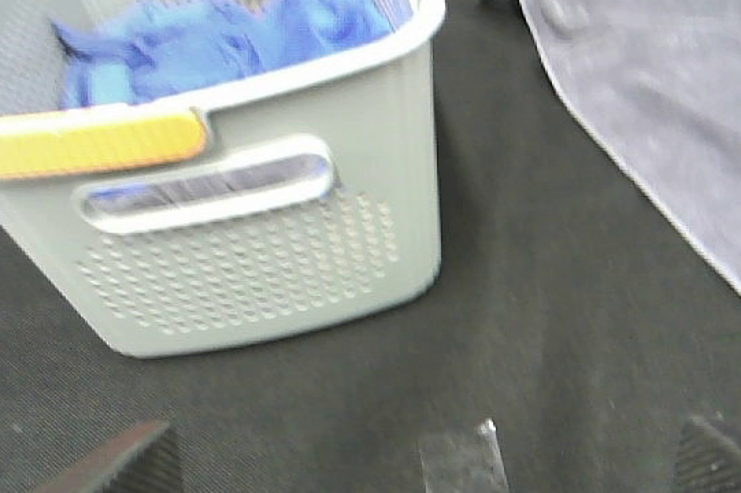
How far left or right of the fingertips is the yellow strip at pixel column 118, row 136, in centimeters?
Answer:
12.6 cm to the left
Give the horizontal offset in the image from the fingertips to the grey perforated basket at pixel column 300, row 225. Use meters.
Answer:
0.064 m to the left
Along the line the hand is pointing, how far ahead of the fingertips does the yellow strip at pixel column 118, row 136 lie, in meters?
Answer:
0.189 m
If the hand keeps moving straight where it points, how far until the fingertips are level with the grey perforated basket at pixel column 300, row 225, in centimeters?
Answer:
25.0 cm
